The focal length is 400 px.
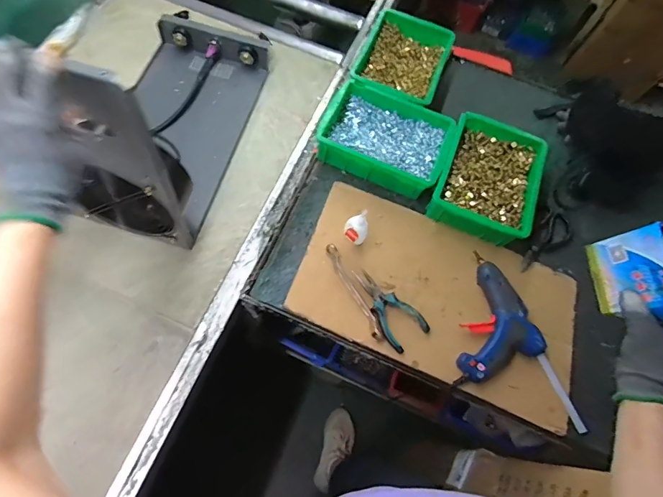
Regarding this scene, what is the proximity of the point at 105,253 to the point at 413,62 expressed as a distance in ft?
2.531

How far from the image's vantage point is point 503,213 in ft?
2.578

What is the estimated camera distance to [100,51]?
2.790ft

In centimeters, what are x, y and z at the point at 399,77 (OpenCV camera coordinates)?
(14.8, -37.9, 92.0)

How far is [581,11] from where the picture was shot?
6.051 feet

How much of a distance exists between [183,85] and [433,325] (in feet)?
2.391

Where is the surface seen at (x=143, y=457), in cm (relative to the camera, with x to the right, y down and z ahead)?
(-28.5, 31.6, 58.5)

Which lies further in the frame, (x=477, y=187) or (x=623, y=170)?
(x=623, y=170)

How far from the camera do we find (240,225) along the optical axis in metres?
0.764

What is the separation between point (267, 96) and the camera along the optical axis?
89.9cm

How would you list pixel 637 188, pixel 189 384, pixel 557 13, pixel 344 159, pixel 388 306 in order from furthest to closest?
pixel 557 13
pixel 637 188
pixel 344 159
pixel 388 306
pixel 189 384

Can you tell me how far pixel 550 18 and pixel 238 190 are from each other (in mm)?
1892

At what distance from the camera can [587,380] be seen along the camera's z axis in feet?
2.337

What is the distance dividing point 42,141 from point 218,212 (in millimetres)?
441

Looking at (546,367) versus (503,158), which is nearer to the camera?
(546,367)

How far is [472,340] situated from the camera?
0.705m

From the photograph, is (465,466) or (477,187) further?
(465,466)

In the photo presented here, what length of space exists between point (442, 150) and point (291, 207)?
0.321 meters

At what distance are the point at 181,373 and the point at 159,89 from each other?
0.627 meters

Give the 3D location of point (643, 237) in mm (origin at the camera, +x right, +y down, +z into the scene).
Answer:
(356, -13, 510)

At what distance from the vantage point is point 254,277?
717 mm

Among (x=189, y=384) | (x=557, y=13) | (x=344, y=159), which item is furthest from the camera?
(x=557, y=13)

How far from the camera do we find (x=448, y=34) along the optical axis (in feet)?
3.076
